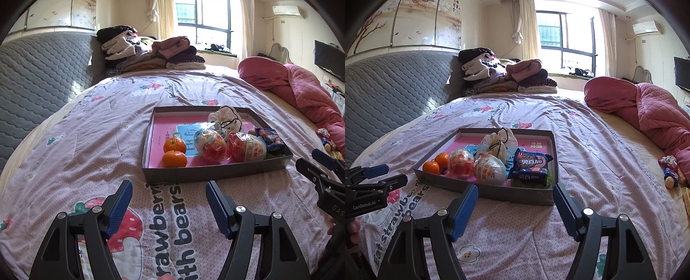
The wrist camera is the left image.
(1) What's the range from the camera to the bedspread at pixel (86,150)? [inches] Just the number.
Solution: 10.1
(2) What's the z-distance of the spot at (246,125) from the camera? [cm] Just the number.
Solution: 33.2
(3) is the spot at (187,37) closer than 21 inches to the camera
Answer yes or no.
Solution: No.
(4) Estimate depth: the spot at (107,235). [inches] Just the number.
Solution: 2.3
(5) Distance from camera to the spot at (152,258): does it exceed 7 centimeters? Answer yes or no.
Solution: Yes.
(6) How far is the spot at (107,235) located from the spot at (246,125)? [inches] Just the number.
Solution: 15.4
